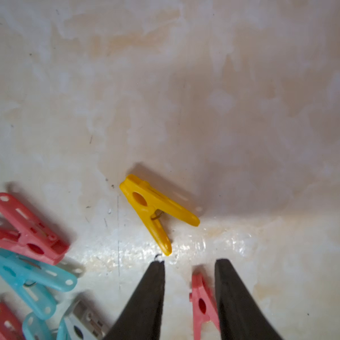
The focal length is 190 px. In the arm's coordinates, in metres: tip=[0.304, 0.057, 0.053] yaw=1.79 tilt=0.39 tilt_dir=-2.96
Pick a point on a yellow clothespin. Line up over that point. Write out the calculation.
Yellow clothespin: at (149, 206)
Spot straight below the gripper: (192, 238)
Error right in the picture ≈ -0.028 m
Error up in the picture ≈ 0.026 m
Picture right, in the arm's axes = (cos(yaw), sin(yaw)) = (cos(1.79), sin(1.79)) = (-0.217, 0.976)
Picture up, in the arm's axes = (-sin(yaw), cos(yaw)) = (-0.976, -0.217)
Move = error right × picture right + error up × picture up = -0.028 × (-0.217, 0.976) + 0.026 × (-0.976, -0.217) = (-0.019, -0.033) m
Goal = tip + move = (0.304, 0.057) + (-0.019, -0.033) = (0.285, 0.024) m
Distance to move = √((-0.019)² + (-0.033)²) = 0.038 m
Already lined up (within 0.02 m)? 0.038 ≥ 0.02, so no
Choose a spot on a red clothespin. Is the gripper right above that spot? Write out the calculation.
Red clothespin: at (201, 302)
Spot straight below the gripper: (192, 238)
Error right in the picture ≈ 0.006 m
Error up in the picture ≈ -0.041 m
Picture right, in the arm's axes = (cos(yaw), sin(yaw)) = (cos(1.79), sin(1.79)) = (-0.217, 0.976)
Picture up, in the arm's axes = (-sin(yaw), cos(yaw)) = (-0.976, -0.217)
Move = error right × picture right + error up × picture up = 0.006 × (-0.217, 0.976) + (-0.041) × (-0.976, -0.217) = (0.039, 0.015) m
Goal = tip + move = (0.304, 0.057) + (0.039, 0.015) = (0.343, 0.072) m
Distance to move = √(0.039² + 0.015²) = 0.042 m
Lined up (within 0.02 m)? 0.042 ≥ 0.02, so no
